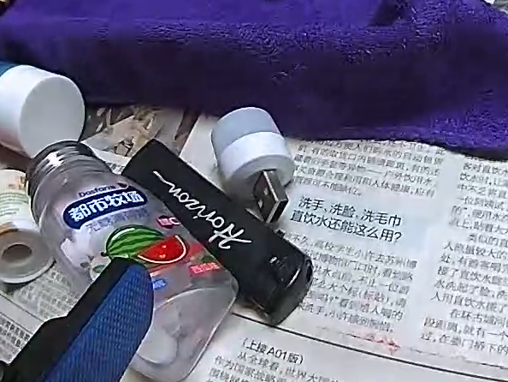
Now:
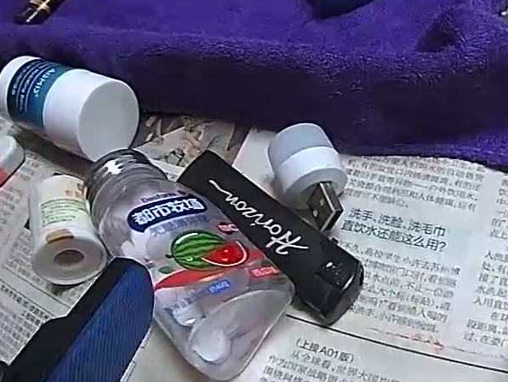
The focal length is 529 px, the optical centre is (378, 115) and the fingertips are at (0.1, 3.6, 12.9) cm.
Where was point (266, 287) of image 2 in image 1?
[208, 284]
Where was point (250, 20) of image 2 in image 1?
[204, 3]
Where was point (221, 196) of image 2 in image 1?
[163, 188]
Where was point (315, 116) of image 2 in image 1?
[260, 99]
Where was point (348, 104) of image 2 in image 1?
[292, 85]
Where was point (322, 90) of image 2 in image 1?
[265, 71]
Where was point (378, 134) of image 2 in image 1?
[325, 116]
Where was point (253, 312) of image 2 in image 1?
[196, 310]
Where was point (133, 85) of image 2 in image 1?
[76, 77]
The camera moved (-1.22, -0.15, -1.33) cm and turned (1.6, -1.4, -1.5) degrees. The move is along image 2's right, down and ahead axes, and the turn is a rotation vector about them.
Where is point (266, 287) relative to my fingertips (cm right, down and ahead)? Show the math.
In image 1: (208, 284)
Lens distortion: too large to triangulate
Depth ≈ 14.4 cm
Right of the camera ≈ -3.2 cm
Down from the camera ≈ 4.9 cm
From the fingertips = (right, down, depth) − fingertips = (-3.2, 4.9, 14.4) − (0.1, 3.6, 12.9) = (-3.3, 1.3, 1.5) cm
Between the fingers? maybe
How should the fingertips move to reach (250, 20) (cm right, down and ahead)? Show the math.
In image 1: (204, 3)
Lens distortion: too large to triangulate
Depth ≈ 24.5 cm
Right of the camera ≈ -6.1 cm
Down from the camera ≈ -4.5 cm
From the fingertips = (right, down, depth) − fingertips = (-6.1, -4.5, 24.5) − (0.1, 3.6, 12.9) = (-6.2, -8.1, 11.6) cm
Between the fingers? no
